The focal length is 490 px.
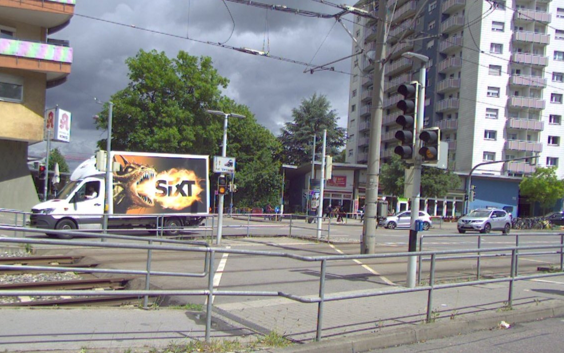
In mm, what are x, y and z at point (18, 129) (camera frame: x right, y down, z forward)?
(-12998, -2282, 22908)

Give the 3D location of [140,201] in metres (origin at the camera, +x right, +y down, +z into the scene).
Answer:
(-5.49, 0.90, 18.39)

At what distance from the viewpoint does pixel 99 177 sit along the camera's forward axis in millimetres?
17565

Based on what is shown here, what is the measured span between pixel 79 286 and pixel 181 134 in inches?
870

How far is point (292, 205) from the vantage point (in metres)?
63.8

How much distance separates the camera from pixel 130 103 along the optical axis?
95.3ft

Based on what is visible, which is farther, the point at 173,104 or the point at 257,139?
the point at 257,139

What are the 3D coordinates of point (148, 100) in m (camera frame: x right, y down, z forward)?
(-8.29, -4.55, 29.92)

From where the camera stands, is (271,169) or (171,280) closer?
(171,280)

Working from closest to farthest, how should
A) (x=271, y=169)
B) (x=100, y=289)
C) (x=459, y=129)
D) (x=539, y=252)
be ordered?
(x=100, y=289) → (x=539, y=252) → (x=271, y=169) → (x=459, y=129)

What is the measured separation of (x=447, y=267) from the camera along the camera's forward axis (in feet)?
39.4

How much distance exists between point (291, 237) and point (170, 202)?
16.6 ft

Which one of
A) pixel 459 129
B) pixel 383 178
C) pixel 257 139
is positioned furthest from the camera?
pixel 459 129

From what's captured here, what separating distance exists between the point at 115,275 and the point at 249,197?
5273 cm

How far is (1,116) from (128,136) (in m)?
9.31

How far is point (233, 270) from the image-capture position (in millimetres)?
9669

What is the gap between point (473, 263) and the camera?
1307 centimetres

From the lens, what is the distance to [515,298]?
8333 millimetres

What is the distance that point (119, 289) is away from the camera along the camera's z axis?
8.37m

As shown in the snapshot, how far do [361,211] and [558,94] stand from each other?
229ft

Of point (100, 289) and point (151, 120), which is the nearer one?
point (100, 289)

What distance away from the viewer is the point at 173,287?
7728 millimetres

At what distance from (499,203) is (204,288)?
6532 centimetres
